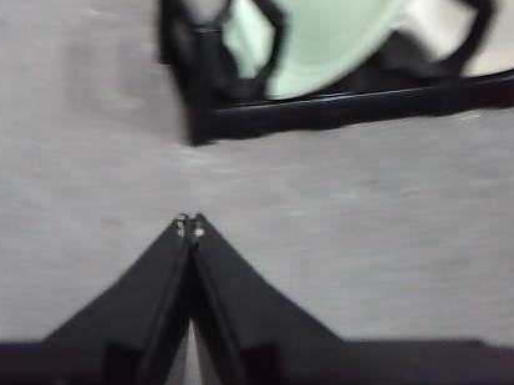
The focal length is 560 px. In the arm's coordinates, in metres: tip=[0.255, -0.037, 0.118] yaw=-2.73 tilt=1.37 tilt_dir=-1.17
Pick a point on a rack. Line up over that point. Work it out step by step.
Rack: at (280, 106)
Going straight down, the gripper lands: below the picture
Gap right in the picture ≈ 0.061 m
Gap up in the picture ≈ 0.200 m
Picture right, in the arm's axes = (cos(yaw), sin(yaw)) = (cos(-2.73), sin(-2.73)) = (-0.916, -0.400)
Picture up, in the arm's axes = (-sin(yaw), cos(yaw)) = (0.400, -0.916)
Move = gap right · picture right + gap up · picture up = 0.061 · (-0.916, -0.400) + 0.200 · (0.400, -0.916) = (0.024, -0.208) m
New position = tip + move = (0.255, -0.037) + (0.024, -0.208) = (0.279, -0.245) m
Distance to move = √(0.024² + (-0.208)²) = 0.209 m
Lined up before moving (within 0.02 m)? 0.209 ≥ 0.02, so no
